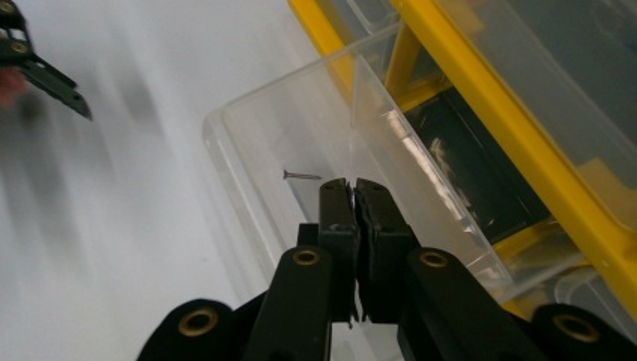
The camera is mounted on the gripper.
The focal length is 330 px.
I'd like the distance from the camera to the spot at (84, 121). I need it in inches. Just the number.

10.1

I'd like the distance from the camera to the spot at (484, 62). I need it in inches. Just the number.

4.7

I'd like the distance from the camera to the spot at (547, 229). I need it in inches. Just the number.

7.4

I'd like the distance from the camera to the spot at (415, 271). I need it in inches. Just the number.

2.7

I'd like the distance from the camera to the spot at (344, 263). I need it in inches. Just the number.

3.1

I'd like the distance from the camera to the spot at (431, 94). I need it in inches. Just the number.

8.8

